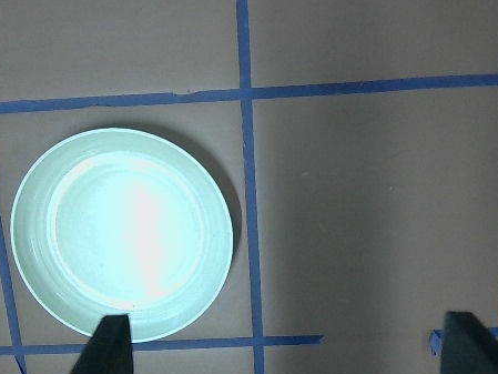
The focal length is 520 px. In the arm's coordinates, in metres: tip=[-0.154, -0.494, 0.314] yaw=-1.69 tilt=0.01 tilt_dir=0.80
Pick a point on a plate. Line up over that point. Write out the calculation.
Plate: at (122, 225)
Where the gripper would land: (272, 175)
Offset right in the picture ≈ -0.137 m
Offset up in the picture ≈ -0.045 m
Picture right, in the arm's axes = (cos(yaw), sin(yaw)) = (cos(-1.69), sin(-1.69)) = (-0.119, -0.993)
Picture up, in the arm's axes = (-sin(yaw), cos(yaw)) = (0.993, -0.119)
Move = offset right × picture right + offset up × picture up = -0.137 × (-0.119, -0.993) + (-0.045) × (0.993, -0.119) = (-0.028, 0.141) m
Target = tip + move = (-0.154, -0.494) + (-0.028, 0.141) = (-0.182, -0.353) m
Length of the move = √((-0.028)² + 0.141²) = 0.144 m
Lined up to begin with (within 0.02 m)? 0.144 ≥ 0.02, so no
